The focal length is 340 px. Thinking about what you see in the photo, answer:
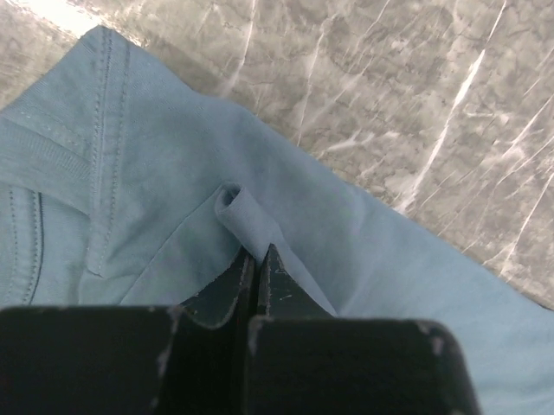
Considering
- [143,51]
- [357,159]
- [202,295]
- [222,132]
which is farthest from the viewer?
[357,159]

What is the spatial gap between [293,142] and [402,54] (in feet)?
0.235

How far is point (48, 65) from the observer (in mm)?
127

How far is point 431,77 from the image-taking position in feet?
0.587

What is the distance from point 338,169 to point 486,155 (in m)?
0.103

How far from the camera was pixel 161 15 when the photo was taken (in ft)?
0.433

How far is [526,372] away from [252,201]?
0.318 meters

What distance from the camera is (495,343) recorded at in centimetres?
27.7

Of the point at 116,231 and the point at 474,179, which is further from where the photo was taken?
the point at 474,179

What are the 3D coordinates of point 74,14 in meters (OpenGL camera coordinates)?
(-0.074, 0.072, -0.124)

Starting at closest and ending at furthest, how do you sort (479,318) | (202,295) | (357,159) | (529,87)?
1. (202,295)
2. (357,159)
3. (529,87)
4. (479,318)

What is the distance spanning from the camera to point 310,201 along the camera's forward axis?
0.174 m

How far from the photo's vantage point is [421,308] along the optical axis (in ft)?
0.754

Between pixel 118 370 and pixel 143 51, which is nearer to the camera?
pixel 118 370

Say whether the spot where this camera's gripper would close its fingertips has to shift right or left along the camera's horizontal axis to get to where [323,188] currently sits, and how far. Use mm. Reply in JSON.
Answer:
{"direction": "right", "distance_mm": 30}

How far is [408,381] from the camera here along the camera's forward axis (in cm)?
3.0

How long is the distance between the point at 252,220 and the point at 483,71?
0.156 metres

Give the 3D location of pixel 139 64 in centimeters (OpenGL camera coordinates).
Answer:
(-5.0, 5.3, -12.4)

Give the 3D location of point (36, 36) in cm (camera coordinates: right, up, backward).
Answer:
(-8.7, 6.3, -12.3)

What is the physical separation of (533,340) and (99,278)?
343 millimetres

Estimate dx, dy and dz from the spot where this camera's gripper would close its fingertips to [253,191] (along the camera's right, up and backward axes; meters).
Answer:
(-0.005, 0.026, -0.011)

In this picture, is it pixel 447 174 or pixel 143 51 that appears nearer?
pixel 143 51

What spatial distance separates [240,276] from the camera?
0.102 meters

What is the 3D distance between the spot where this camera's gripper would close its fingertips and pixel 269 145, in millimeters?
48

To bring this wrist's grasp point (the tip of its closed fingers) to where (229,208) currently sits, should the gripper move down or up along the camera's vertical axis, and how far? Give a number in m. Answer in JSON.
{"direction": "up", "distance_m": 0.018}

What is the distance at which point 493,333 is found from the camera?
270 mm

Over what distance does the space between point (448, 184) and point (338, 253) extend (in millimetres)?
83
